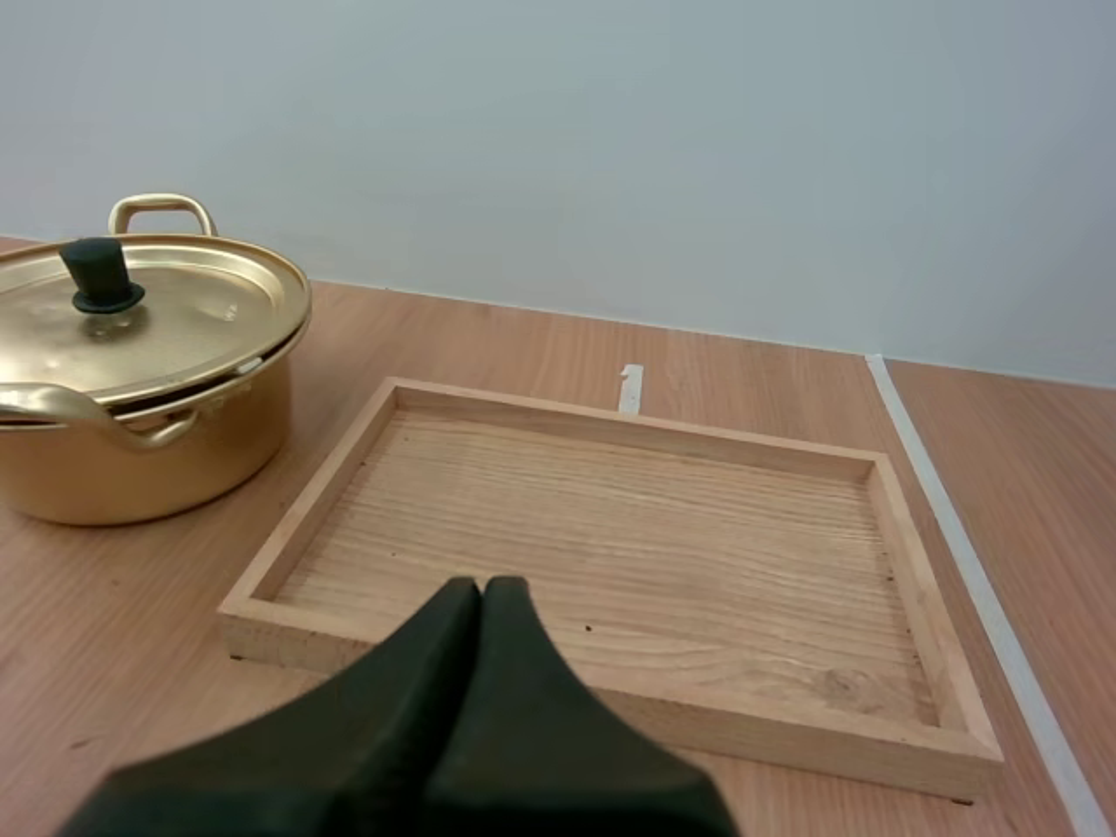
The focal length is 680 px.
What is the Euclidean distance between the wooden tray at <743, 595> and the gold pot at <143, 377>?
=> 25.2 cm
